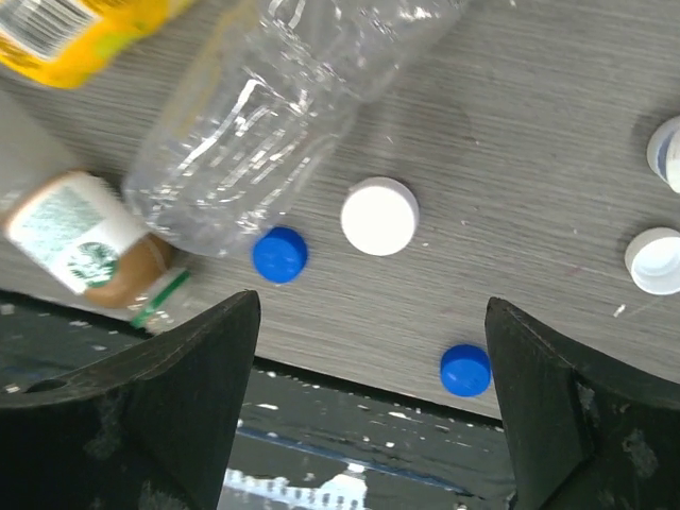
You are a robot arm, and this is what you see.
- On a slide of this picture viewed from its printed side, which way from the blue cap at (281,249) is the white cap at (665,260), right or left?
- Right
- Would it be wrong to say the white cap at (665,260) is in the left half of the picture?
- Yes
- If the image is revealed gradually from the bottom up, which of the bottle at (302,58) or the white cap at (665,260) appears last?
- The bottle
